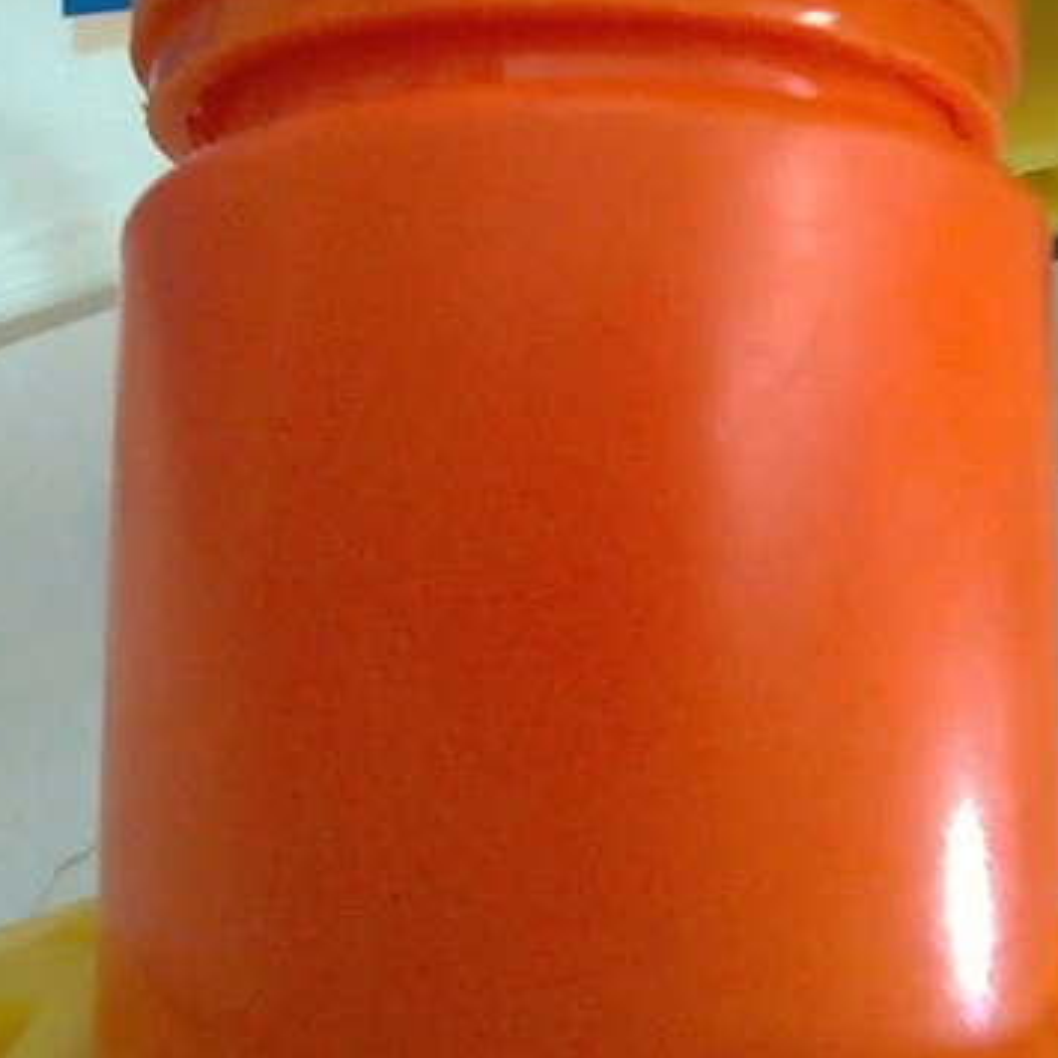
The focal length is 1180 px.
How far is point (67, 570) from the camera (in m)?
0.391
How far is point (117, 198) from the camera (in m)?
0.551
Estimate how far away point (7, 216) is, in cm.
50.1
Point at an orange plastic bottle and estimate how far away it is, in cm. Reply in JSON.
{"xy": [585, 770], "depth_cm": 4.9}
